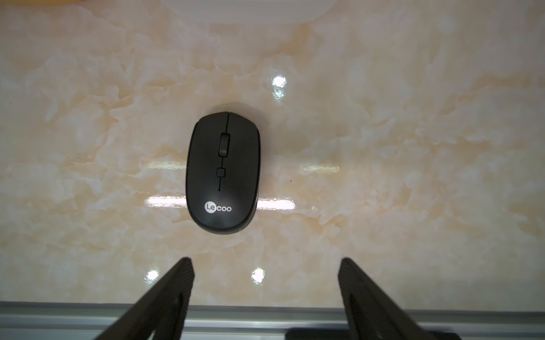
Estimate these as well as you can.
Quick check: fingertips to the black mice @ [224, 155], along the approach axis, how far in centimetres? Answer in a sentence.
Answer: To be level with the black mice @ [224, 155], the gripper must still advance 6.8 centimetres.
how much do we translate the arm in the plane at right angles to the fingers to target the black mice @ [224, 155]
In centimetres, please. Answer in a sentence.
Answer: For a straight-on approach to the black mice @ [224, 155], shift the end effector 3.3 centimetres left and 2.9 centimetres up.
